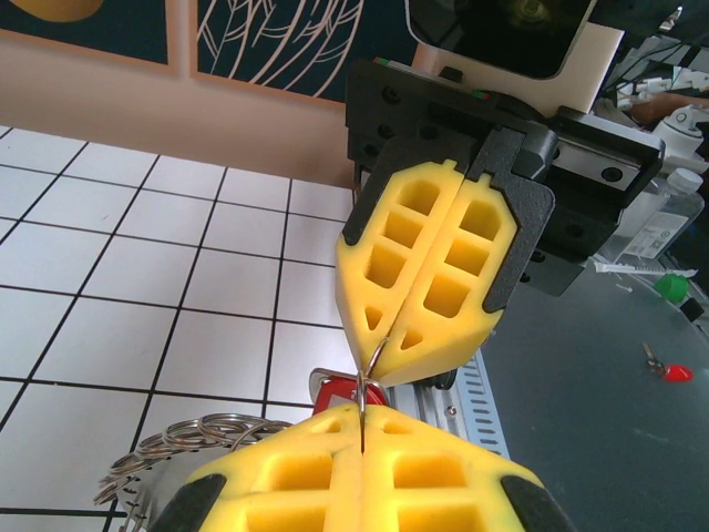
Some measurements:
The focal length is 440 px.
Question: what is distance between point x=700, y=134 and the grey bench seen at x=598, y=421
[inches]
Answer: approx 41.5in

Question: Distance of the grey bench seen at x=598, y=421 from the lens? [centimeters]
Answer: 47.7cm, roughly.

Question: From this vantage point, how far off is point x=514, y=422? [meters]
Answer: The camera is 0.452m from point x=514, y=422.

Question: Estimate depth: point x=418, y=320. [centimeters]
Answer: I'd say 11.9cm.

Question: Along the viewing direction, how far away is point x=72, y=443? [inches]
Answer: 13.4in or so.

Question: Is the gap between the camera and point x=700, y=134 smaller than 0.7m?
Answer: no

